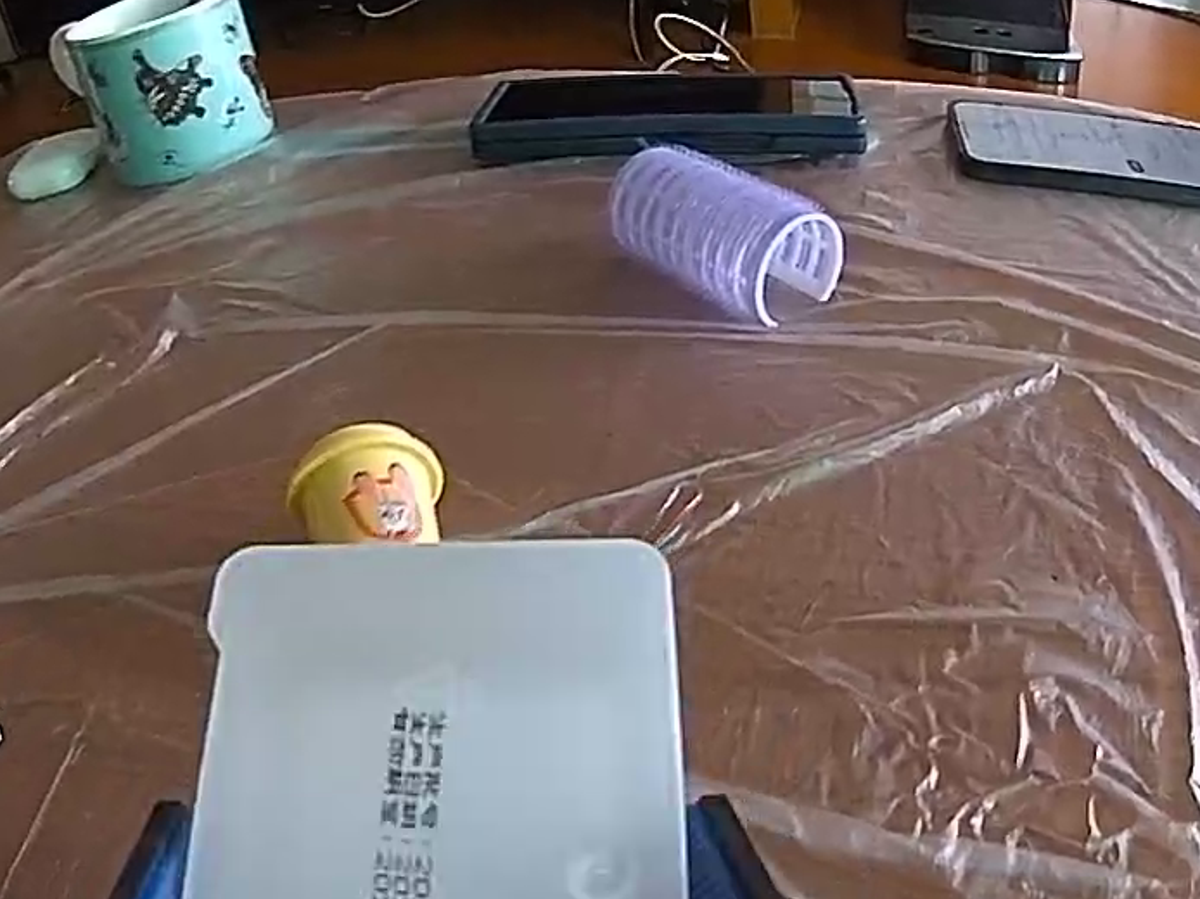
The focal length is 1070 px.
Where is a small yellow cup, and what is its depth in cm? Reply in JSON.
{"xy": [370, 484], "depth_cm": 23.6}
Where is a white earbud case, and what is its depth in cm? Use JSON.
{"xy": [51, 168], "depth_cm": 48.6}
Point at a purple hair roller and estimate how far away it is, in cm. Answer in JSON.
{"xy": [725, 234], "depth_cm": 29.0}
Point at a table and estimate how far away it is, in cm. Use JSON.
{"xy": [1105, 536], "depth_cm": 22.0}
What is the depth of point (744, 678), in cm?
21.6
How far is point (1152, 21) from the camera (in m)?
1.17
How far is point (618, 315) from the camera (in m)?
0.32
